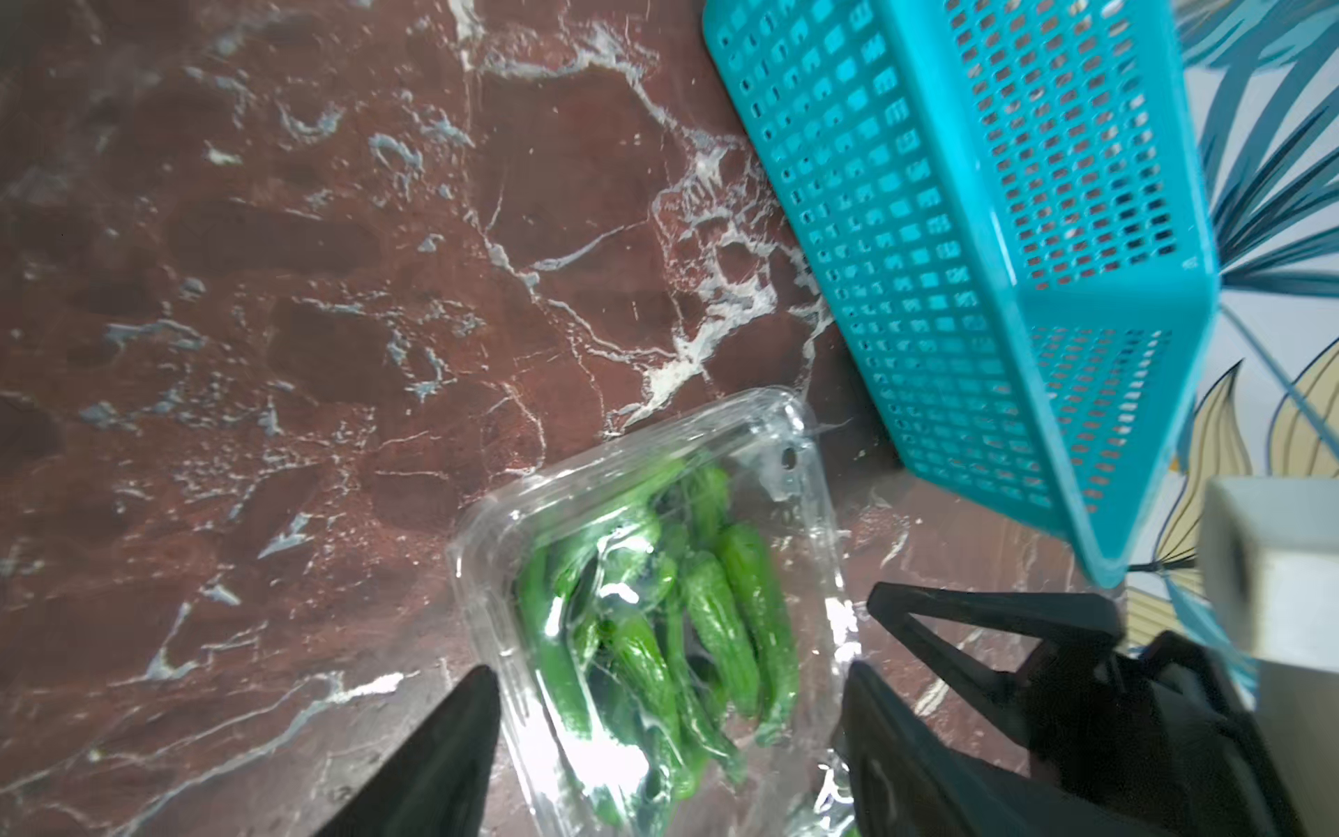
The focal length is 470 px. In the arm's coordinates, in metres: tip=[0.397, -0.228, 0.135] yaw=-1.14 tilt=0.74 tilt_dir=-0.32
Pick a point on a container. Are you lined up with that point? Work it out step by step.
Container: pixel (541, 513)
Where the gripper would land if lowered vertically: (530, 570)
Error right in the image ~ 0.007 m
Error up in the image ~ 0.019 m
Image right, in the arm's axes = (cos(yaw), sin(yaw)) = (cos(-1.14), sin(-1.14)) = (0.418, -0.909)
Image up, in the arm's axes = (-sin(yaw), cos(yaw)) = (0.909, 0.418)
Move = error right * image right + error up * image up = 0.007 * (0.418, -0.909) + 0.019 * (0.909, 0.418) = (0.020, 0.002) m
Target = tip + move = (0.397, -0.228) + (0.020, 0.002) = (0.417, -0.226) m
Distance to move = sqrt(0.020**2 + 0.002**2) = 0.02010 m
Lined up (within 0.02 m)? 0.02010 >= 0.02, so no
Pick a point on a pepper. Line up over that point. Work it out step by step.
Pepper: pixel (708, 600)
Where the gripper would land if lowered vertically: (530, 570)
Error right in the image ~ 0.065 m
Error up in the image ~ -0.014 m
Image right, in the arm's axes = (cos(yaw), sin(yaw)) = (cos(-1.14), sin(-1.14)) = (0.418, -0.909)
Image up, in the arm's axes = (-sin(yaw), cos(yaw)) = (0.909, 0.418)
Move = error right * image right + error up * image up = 0.065 * (0.418, -0.909) + (-0.014) * (0.909, 0.418) = (0.014, -0.065) m
Target = tip + move = (0.397, -0.228) + (0.014, -0.065) = (0.411, -0.293) m
Distance to move = sqrt(0.014**2 + (-0.065)**2) = 0.066 m
Lined up before the move (within 0.02 m)? 0.066 >= 0.02, so no
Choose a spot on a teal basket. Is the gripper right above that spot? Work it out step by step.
Teal basket: pixel (978, 280)
Where the gripper would land if lowered vertically: (530, 570)
Error right in the image ~ 0.142 m
Error up in the image ~ 0.102 m
Image right, in the arm's axes = (cos(yaw), sin(yaw)) = (cos(-1.14), sin(-1.14)) = (0.418, -0.909)
Image up, in the arm's axes = (-sin(yaw), cos(yaw)) = (0.909, 0.418)
Move = error right * image right + error up * image up = 0.142 * (0.418, -0.909) + 0.102 * (0.909, 0.418) = (0.152, -0.086) m
Target = tip + move = (0.397, -0.228) + (0.152, -0.086) = (0.549, -0.314) m
Distance to move = sqrt(0.152**2 + (-0.086)**2) = 0.175 m
Lined up (within 0.02 m)? 0.175 >= 0.02, so no
